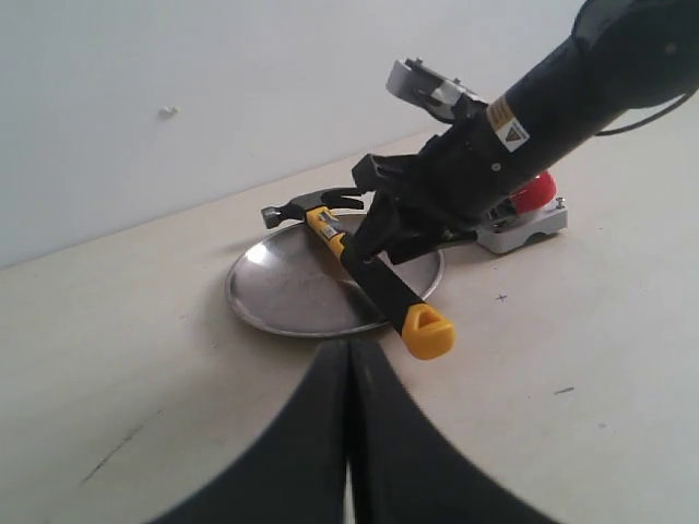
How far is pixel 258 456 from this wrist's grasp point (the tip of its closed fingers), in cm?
4.9

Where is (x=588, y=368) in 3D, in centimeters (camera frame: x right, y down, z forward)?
(16.7, 9.1, 37.7)

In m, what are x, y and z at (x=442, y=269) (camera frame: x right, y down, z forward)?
(0.085, 0.028, 0.478)

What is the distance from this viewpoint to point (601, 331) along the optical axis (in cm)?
40.8

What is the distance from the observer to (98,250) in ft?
2.107

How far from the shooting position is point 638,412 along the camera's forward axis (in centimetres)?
34.0

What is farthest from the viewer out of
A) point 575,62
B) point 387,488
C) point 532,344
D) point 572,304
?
point 572,304

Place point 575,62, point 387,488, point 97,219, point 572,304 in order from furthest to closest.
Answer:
point 97,219
point 572,304
point 575,62
point 387,488

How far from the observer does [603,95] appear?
0.288 meters

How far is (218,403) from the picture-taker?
1.305ft

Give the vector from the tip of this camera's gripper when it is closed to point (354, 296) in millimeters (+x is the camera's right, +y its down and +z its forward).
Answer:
(5, 21, 365)

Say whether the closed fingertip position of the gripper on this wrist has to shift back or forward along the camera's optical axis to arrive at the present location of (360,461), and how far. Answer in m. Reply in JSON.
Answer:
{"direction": "back", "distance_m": 0.030}

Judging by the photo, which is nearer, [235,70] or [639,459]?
[639,459]

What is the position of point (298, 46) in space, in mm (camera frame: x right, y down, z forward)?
(-63, -246, 694)

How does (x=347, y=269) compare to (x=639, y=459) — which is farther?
(x=347, y=269)

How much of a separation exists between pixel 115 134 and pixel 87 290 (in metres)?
0.189

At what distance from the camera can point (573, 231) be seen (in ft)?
1.747

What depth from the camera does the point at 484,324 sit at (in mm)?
432

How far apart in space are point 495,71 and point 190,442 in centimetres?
72.6

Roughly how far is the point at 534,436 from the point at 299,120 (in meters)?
0.524

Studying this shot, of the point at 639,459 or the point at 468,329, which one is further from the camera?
the point at 468,329

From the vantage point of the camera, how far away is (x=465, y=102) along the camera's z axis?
361mm

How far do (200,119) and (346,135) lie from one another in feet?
0.698

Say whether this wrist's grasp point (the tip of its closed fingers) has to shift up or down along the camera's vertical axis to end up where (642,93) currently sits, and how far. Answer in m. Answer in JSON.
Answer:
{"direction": "up", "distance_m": 0.105}

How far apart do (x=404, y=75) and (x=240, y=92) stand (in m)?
0.367

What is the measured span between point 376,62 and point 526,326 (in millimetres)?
471

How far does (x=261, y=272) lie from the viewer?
53.0cm
